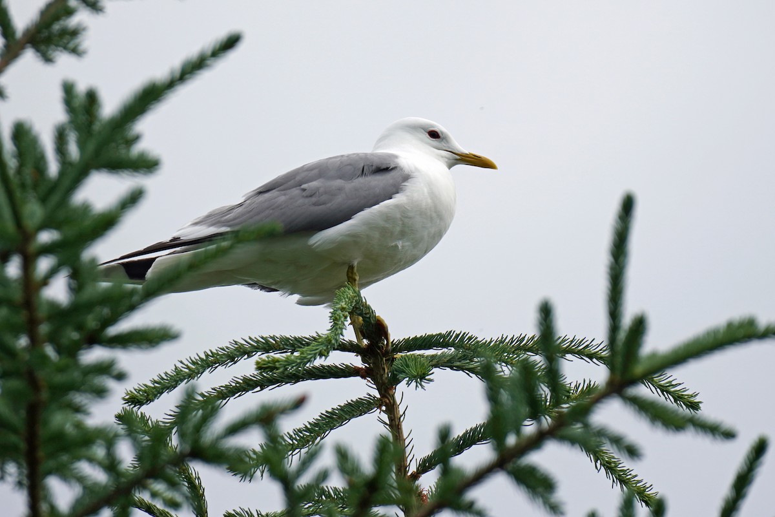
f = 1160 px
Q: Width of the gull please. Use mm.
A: 121 mm
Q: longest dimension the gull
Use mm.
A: 400 mm
